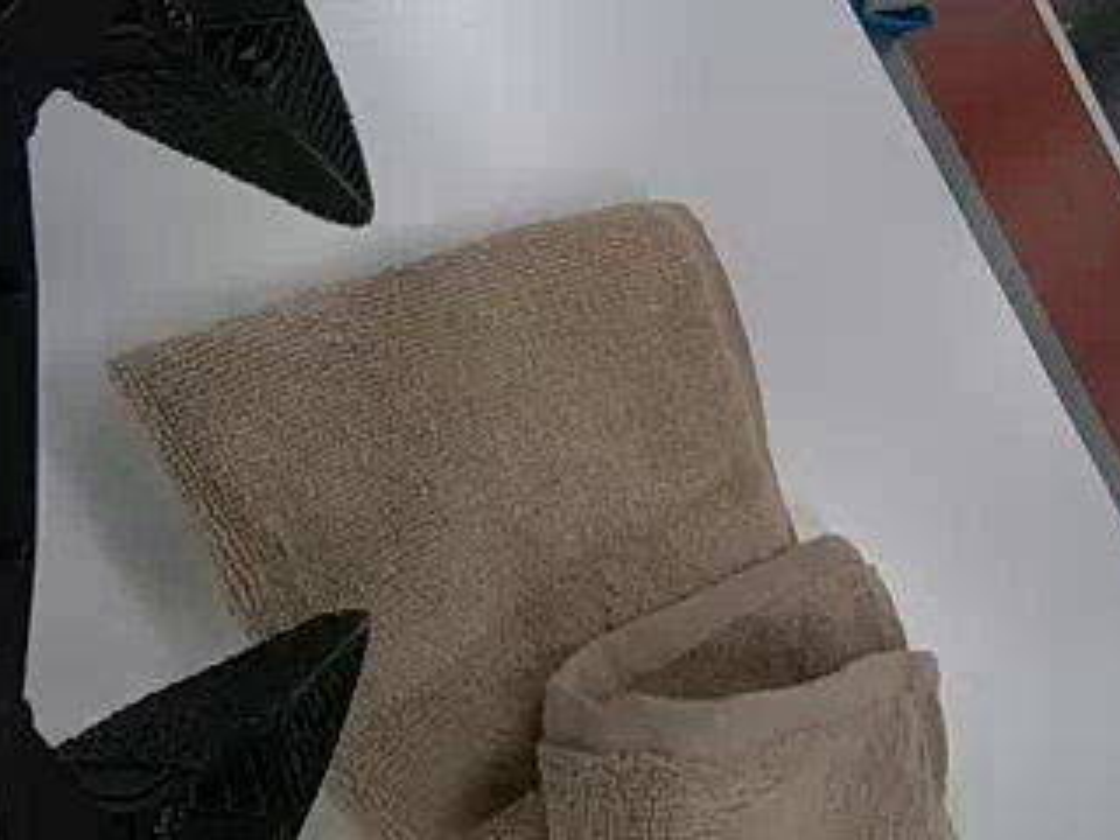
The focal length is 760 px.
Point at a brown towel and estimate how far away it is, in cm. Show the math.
Location: (463, 435)
Edges: (243, 621), (748, 361)
Apparent span = √((748 - 243)² + (621 - 361)²) = 568 px
True span ≈ 17.1 cm
Distance from the camera = focal length × true span / apparent span = 760 × 17.1 / 568 = 22.9 cm
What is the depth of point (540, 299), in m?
0.233
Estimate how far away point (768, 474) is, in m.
0.273
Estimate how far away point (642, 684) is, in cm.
22.7
